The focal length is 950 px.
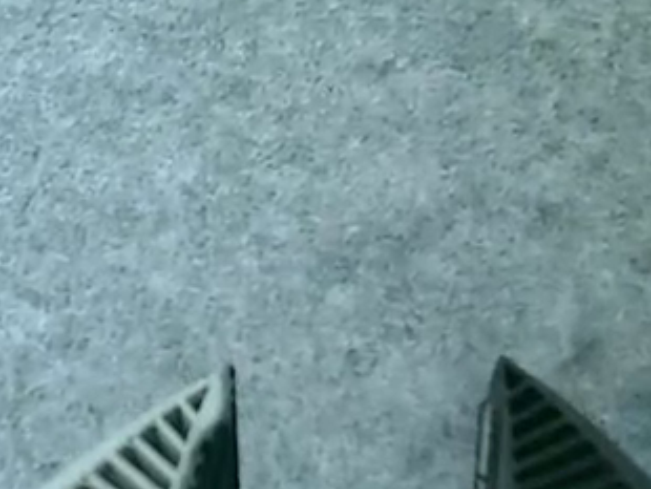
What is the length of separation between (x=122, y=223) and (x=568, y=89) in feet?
0.32

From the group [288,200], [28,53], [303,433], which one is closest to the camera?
[303,433]

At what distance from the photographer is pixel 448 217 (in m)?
0.18

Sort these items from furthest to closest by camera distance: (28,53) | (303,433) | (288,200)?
(28,53) > (288,200) > (303,433)

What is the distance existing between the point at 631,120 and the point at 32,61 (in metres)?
0.14

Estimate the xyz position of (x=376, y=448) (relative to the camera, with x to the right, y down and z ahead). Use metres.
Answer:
(0.009, 0.036, 0.168)

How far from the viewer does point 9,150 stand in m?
0.22

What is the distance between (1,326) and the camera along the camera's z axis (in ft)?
0.66

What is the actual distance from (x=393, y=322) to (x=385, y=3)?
75 millimetres

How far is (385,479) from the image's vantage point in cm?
16.6

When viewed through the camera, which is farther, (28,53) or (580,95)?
(28,53)

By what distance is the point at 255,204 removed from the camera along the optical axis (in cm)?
19.7

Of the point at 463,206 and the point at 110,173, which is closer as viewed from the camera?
the point at 463,206

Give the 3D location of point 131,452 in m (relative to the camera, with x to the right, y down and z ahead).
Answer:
(-0.023, 0.024, 0.112)

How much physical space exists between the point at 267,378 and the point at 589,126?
3.09 inches

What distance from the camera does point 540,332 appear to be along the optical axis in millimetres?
169

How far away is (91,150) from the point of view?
0.21 metres

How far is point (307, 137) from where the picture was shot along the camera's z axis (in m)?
0.20

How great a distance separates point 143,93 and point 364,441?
0.321ft

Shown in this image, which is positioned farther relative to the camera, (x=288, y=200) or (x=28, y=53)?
(x=28, y=53)

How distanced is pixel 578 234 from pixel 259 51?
84mm

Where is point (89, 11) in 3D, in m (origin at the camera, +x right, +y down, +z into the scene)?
(-0.058, -0.057, 0.233)

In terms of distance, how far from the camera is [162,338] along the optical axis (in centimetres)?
19.0
